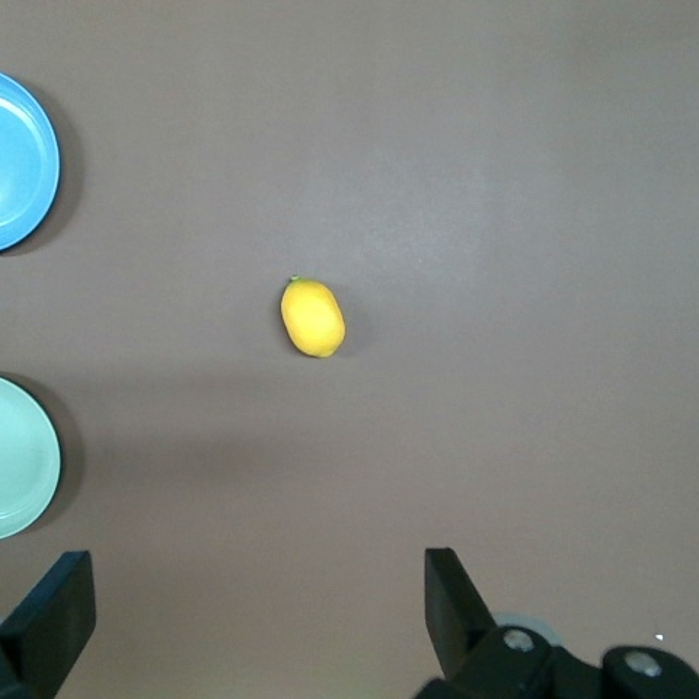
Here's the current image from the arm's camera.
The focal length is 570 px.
1. Could you tell me whether the lemon would fit into a gap 12 cm wide? (yes/no)
yes
2. Tell me how far into the scene the lemon sits, measured from the camera.
57.7 cm
3. How long is the lemon physically?
8.7 cm
